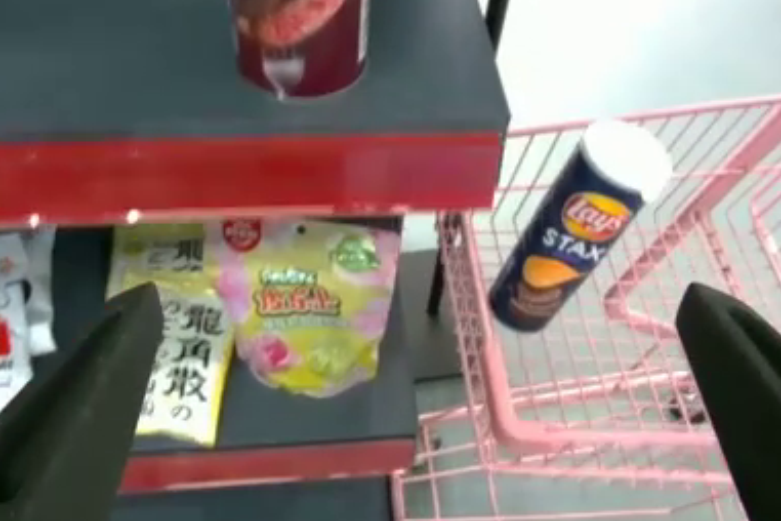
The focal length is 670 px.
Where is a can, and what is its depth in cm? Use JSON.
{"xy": [615, 175], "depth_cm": 48.2}
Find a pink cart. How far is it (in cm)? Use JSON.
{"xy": [615, 511], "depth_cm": 115.6}
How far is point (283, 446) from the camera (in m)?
0.682
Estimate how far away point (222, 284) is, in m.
0.610
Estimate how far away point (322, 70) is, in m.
0.312
